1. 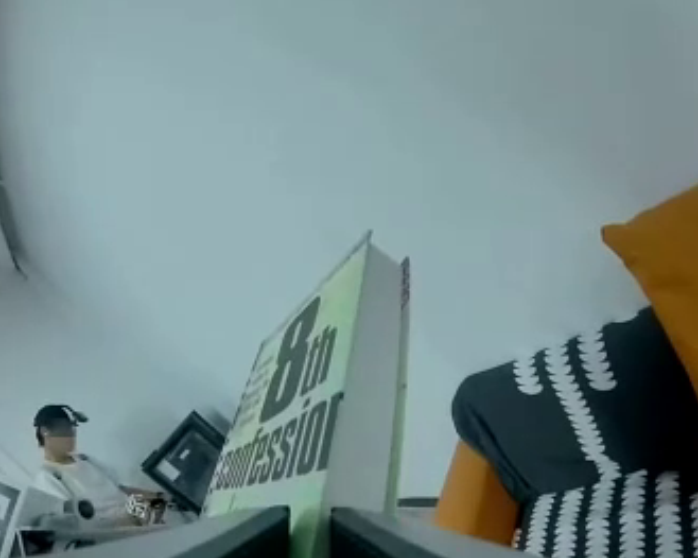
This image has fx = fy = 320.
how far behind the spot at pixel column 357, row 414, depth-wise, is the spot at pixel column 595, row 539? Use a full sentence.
From the viewpoint, the spot at pixel column 595, row 539 is farther than the spot at pixel column 357, row 414 by approximately 21.0 cm.

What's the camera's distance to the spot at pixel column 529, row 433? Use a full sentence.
The spot at pixel column 529, row 433 has a depth from the camera of 53.5 cm.

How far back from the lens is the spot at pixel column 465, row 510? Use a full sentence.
Relative to the camera, the spot at pixel column 465, row 510 sits at a depth of 52.6 cm.

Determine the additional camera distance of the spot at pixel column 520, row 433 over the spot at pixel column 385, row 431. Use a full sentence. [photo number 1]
The difference in camera distance, the spot at pixel column 520, row 433 minus the spot at pixel column 385, row 431, is 43.4 cm.

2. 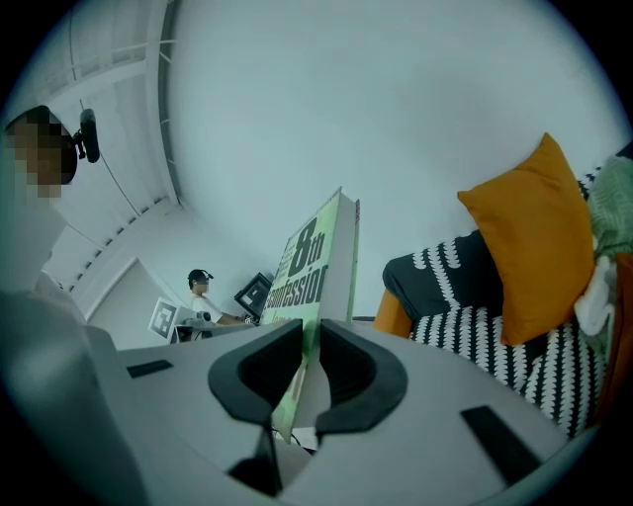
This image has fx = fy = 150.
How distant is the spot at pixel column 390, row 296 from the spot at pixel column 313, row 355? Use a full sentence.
A string stretched from the spot at pixel column 313, row 355 to the spot at pixel column 390, row 296 would measure 69.7 cm.

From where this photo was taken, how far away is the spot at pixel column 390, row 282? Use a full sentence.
The spot at pixel column 390, row 282 has a depth from the camera of 66.7 cm.

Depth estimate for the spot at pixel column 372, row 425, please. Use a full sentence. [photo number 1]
The spot at pixel column 372, row 425 is at a depth of 11.2 cm.

